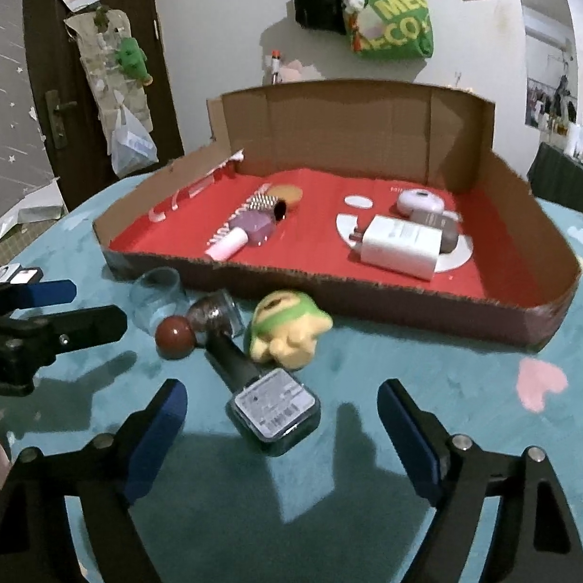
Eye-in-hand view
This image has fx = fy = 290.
> Wider than 6 centimetres? I mean the barcode label at [275, 401]. Return JSON.
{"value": false}
> Could you work out the distance between the barcode label at [275, 401] and the shallow cardboard box at [425, 135], in centimeters? Return JSON.
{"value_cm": 34.6}
